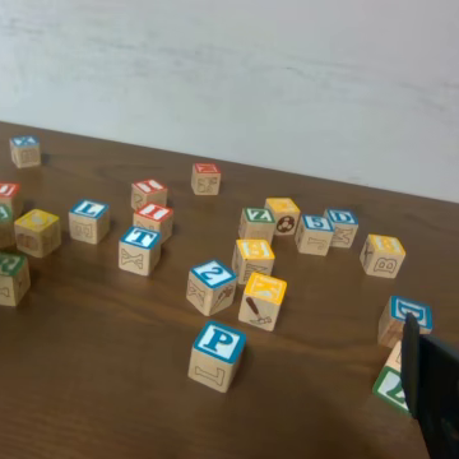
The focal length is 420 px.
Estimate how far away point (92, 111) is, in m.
0.627
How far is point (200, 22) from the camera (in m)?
0.536
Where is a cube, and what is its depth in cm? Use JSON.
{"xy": [218, 344], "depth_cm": 27.6}
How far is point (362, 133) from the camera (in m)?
0.565
